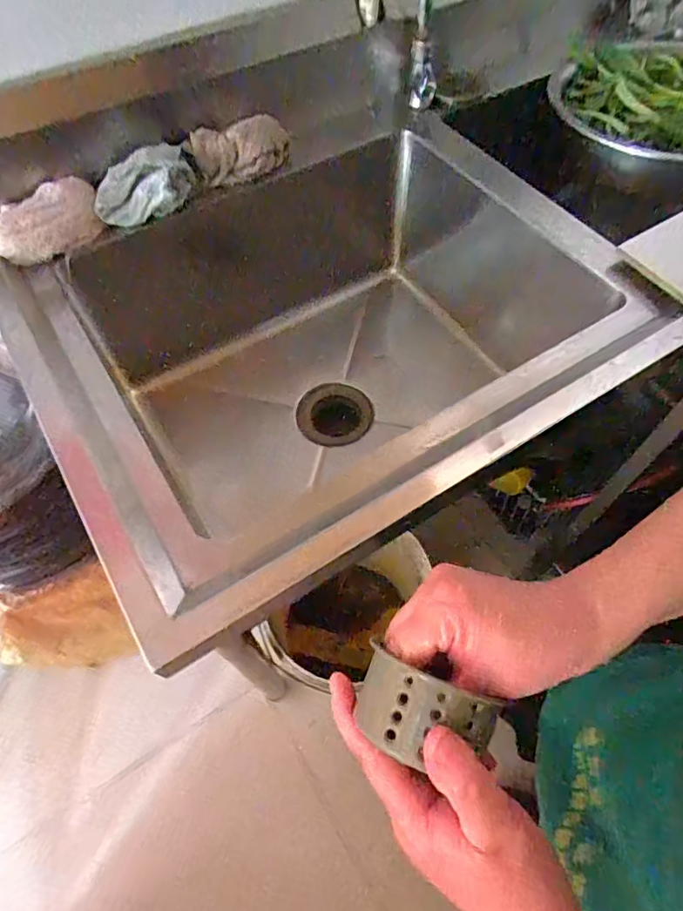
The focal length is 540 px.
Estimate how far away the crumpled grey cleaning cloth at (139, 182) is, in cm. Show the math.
Edges: (94, 208), (193, 166)
Actual size ≈ 12.6 cm
Size in pixels = √((193 − 94)² + (208 − 166)²) = 108 px
Distance from the camera = focal length × actual size / size in pixels = 540 × 12.6 / 108 = 63.0 cm
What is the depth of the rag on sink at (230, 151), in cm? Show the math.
Edges: (192, 161), (290, 139)
Actual size ≈ 12.5 cm
Size in pixels = √((290 − 192)² + (161 − 139)²) = 100 px
Distance from the camera = focal length × actual size / size in pixels = 540 × 12.5 / 100 = 67.5 cm
